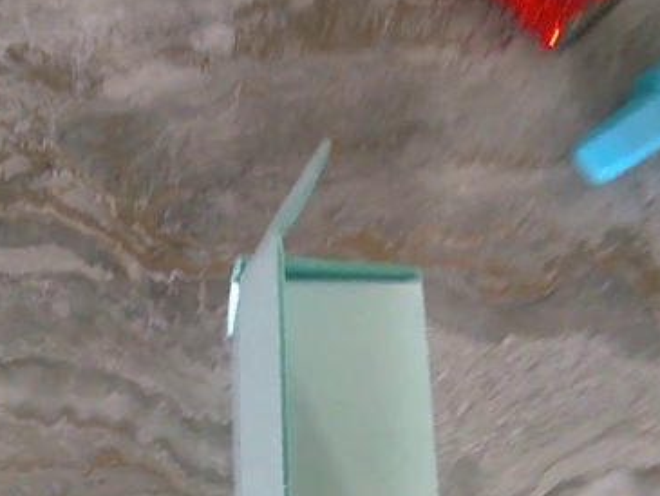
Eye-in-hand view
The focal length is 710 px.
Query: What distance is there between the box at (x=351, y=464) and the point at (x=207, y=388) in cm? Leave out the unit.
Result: 11.4
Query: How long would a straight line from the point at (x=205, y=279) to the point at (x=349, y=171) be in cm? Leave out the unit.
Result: 6.9
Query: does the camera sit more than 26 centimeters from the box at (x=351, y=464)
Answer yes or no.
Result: No.
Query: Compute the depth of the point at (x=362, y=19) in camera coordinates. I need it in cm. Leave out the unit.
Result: 28.9
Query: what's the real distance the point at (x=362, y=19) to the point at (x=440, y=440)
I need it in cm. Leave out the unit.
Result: 16.6
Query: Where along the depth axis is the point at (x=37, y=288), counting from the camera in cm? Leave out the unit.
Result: 25.2
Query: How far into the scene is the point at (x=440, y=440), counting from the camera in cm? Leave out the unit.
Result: 25.3
